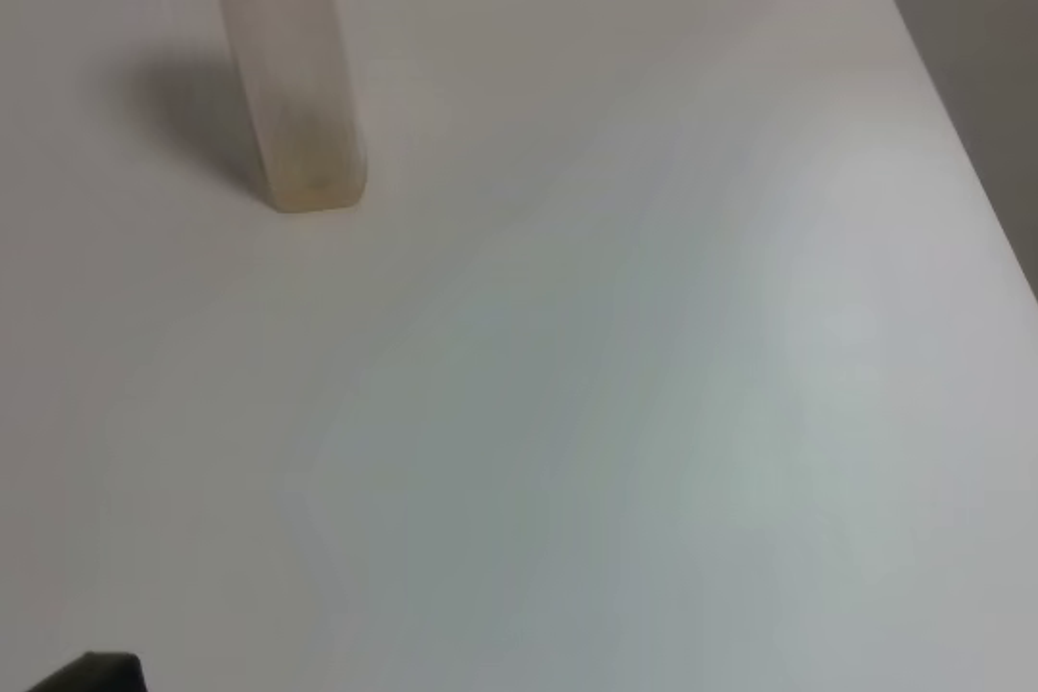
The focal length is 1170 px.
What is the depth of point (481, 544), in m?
0.392
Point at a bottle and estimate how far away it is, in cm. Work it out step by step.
Location: (289, 47)
Opposite edges: (248, 109), (350, 90)
Span in the image = √((350 − 248)² + (109 − 90)²) = 104 px
Physical span ≈ 4.0 cm
Distance = focal length × physical span ÷ span in the image = 1170 × 4.0 ÷ 104 = 45.0 cm
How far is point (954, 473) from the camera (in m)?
0.427
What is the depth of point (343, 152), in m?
0.487
